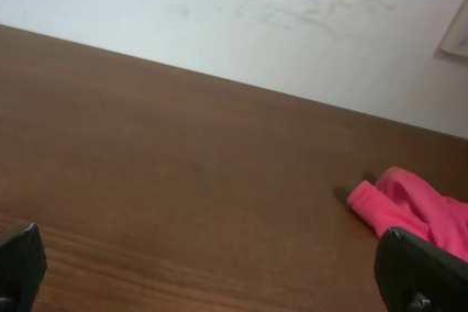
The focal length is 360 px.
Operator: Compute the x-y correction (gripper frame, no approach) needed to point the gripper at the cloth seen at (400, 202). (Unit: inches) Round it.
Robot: 8 to the right, 7 down
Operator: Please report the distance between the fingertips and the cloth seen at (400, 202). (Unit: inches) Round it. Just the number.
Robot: 14
